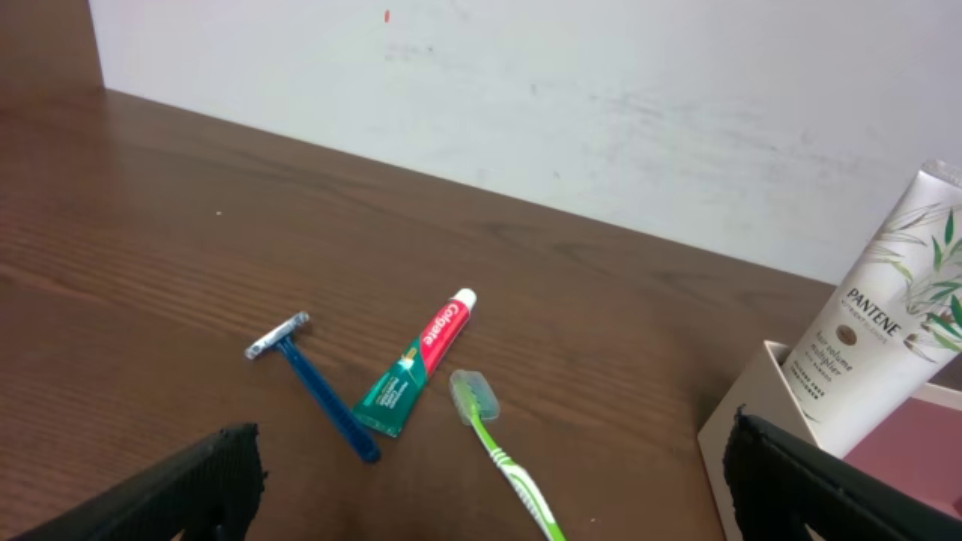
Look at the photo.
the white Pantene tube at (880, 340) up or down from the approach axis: down
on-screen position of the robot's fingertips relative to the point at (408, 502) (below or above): above
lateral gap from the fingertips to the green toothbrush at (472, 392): left 0.7 cm
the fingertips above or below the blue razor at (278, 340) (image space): below
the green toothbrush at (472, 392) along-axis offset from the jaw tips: 17.9 cm
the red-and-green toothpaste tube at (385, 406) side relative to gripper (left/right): left
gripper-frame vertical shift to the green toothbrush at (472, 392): down 13.8 cm
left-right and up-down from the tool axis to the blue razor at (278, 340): left 13.5 cm, down 10.9 cm
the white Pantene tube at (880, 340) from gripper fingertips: 22.4 cm
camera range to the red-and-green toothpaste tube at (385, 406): 29.1 cm
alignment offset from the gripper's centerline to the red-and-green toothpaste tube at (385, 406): left 5.9 cm, down 12.9 cm
